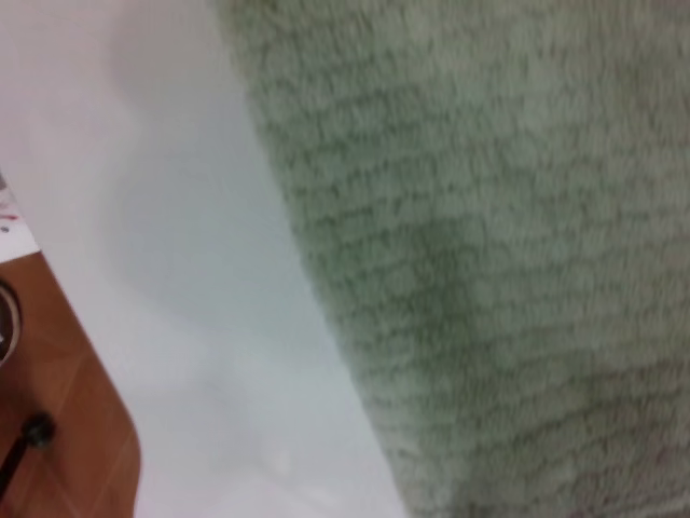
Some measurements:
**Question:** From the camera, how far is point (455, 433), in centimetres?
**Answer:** About 18 centimetres.

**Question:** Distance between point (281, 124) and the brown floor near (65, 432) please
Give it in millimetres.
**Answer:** Straight line: 1227 millimetres.

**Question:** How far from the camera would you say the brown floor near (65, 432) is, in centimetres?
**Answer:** Approximately 121 centimetres.

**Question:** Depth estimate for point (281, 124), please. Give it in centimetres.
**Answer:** It's about 15 centimetres away.

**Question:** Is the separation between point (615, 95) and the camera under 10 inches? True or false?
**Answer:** true

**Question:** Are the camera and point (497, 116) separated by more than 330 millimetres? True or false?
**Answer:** false

